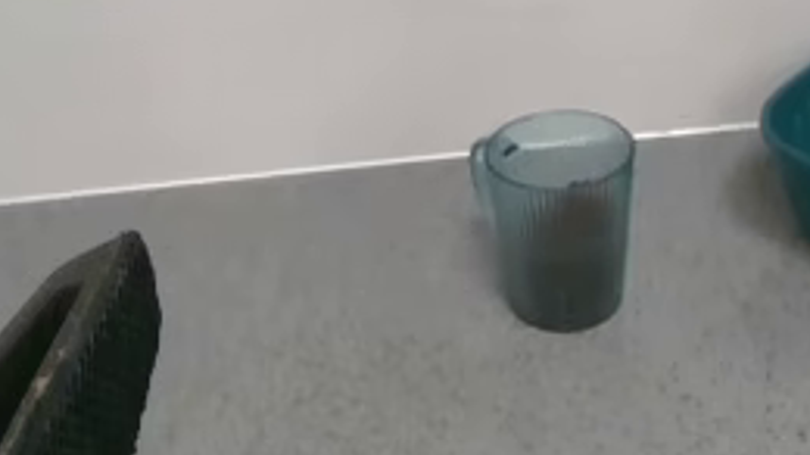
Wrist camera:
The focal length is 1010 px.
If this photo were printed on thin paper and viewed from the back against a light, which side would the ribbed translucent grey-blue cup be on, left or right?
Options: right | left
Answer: left
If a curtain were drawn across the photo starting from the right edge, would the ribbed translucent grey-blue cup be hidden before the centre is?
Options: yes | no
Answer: yes
